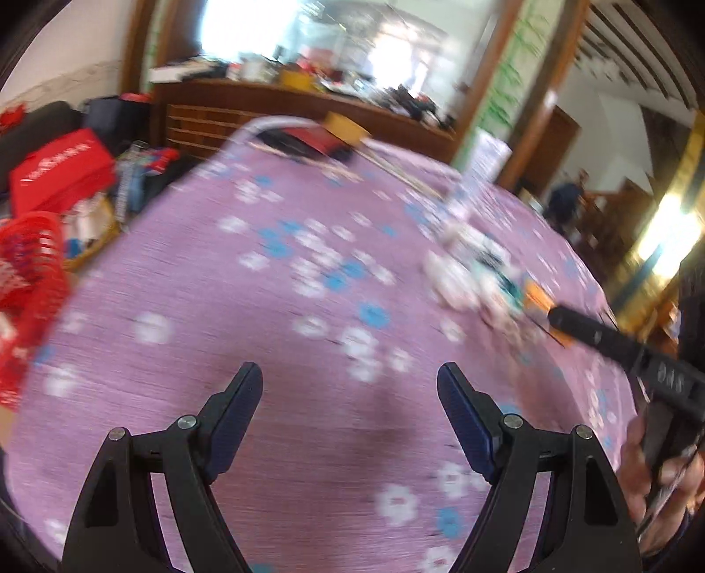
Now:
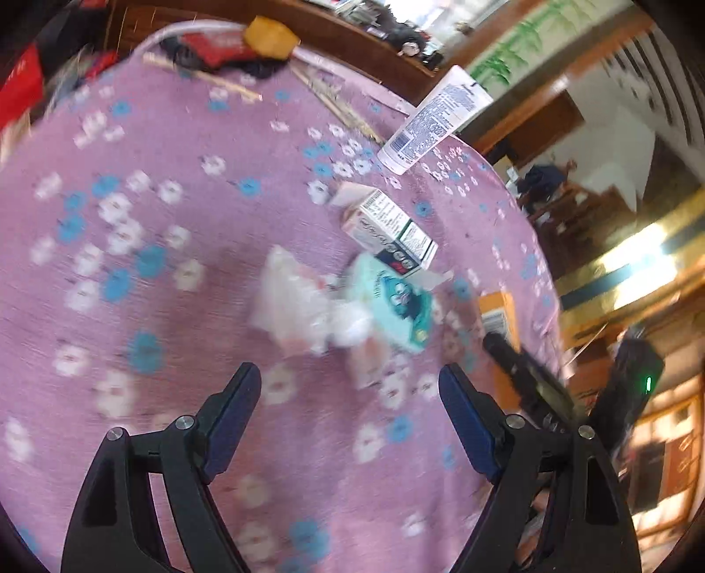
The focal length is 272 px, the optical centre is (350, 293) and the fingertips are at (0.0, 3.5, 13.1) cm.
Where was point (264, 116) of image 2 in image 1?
[368, 189]
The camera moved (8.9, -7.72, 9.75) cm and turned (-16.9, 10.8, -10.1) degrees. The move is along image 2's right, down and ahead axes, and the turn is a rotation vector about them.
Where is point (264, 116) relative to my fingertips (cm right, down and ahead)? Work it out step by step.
Match in image 1: (368, 189)
Lens distortion: too large to triangulate
Depth ≈ 23.6 cm
Right of the camera ≈ -9.3 cm
Down from the camera ≈ -19.1 cm
Offset = (right, down, depth) − fingertips = (-9.3, -19.1, 23.6) − (0.0, 3.5, 13.1) = (-9.3, -22.6, 10.5) cm
Between the fingers? no
